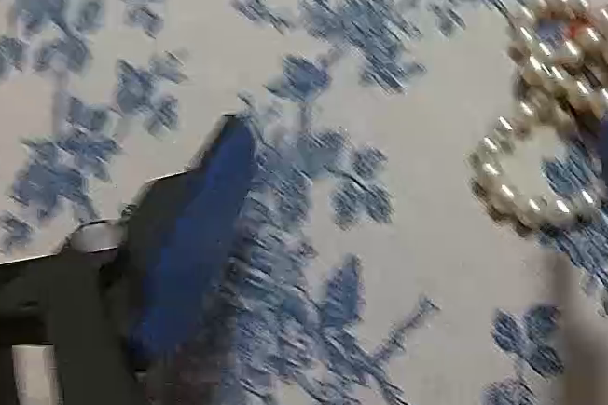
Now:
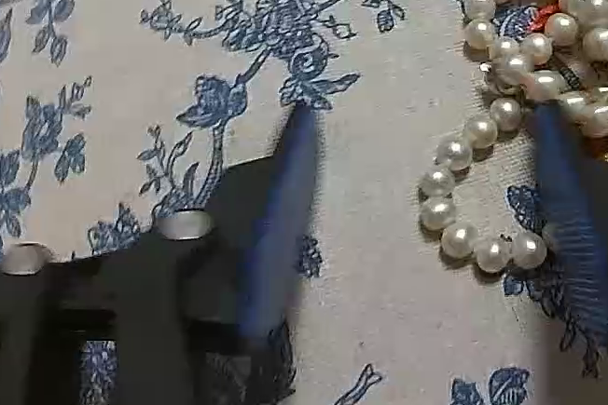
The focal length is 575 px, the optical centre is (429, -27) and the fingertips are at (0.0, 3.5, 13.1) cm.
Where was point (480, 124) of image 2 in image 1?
[526, 110]
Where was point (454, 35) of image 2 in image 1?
[503, 41]
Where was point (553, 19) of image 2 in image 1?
[583, 34]
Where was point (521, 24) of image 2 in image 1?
[557, 37]
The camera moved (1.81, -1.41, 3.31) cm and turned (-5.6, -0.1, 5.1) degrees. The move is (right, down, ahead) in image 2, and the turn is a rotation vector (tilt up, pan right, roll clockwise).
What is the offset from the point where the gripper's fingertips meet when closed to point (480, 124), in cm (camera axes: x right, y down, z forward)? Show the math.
Same point in image 1: (526, 110)
Lens distortion: small
With the camera's turn undone = (526, 110) rotated by (5.6, 0.1, -5.1) degrees = (534, 43)
Parallax in y = 43 - 124 = -81 px
Pixels from centre = 43 - (-27) = 70 px
Depth = (focal length × move down - pixels from centre × move ahead) / parallax = (575 × (-1.41) - 70 × 3.31) / (-81) = (-810.75 - 231.7) / (-81) = -1042.45 / (-81) = 12.9 cm
Right of the camera ≈ 1.2 cm
Down from the camera ≈ 3.5 cm
Offset = (right, down, depth) - fingertips = (1.2, 3.5, 12.9) - (0.0, 3.5, 13.1) = (1.2, 0.0, -0.2) cm
Between the fingers? yes
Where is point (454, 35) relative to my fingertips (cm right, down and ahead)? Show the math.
Same point in image 1: (503, 41)
Lens distortion: small
With the camera's turn undone = (503, 41) rotated by (5.6, 0.1, -5.1) degrees = (507, -22)
Parallax in y = -22 - 35 = -57 px
Pixels from centre = -22 - (-27) = 5 px
Depth = (focal length × move down - pixels from centre × move ahead) / parallax = (575 × (-1.41) - 5 × 3.31) / (-57) = (-810.75 - 16.55) / (-57) = -827.3 / (-57) = 14.5 cm
Right of the camera = (x - centre x) × depth / focal length = (454 - 429) × 14.5 / 575 = 0.6 cm
Down from the camera = (y - centre y) × depth / focal length = (35 - (-27)) × 14.5 / 575 = 1.6 cm
Offset = (right, down, depth) - fingertips = (0.6, 1.6, 14.5) - (0.0, 3.5, 13.1) = (0.6, -1.9, 1.4) cm
Between the fingers? no
